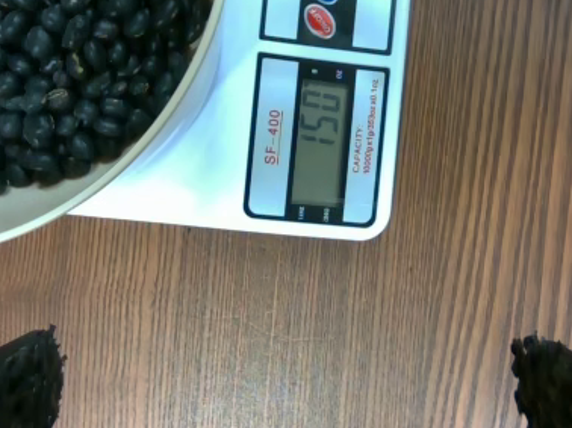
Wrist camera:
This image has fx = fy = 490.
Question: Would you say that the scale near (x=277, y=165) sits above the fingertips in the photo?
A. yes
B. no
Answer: A. yes

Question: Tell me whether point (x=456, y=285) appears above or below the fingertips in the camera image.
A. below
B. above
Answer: B. above

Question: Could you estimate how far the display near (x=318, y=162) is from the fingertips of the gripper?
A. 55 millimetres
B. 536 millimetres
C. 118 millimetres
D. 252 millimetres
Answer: C. 118 millimetres

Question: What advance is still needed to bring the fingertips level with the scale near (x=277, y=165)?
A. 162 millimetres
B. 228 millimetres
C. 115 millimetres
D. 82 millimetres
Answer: C. 115 millimetres

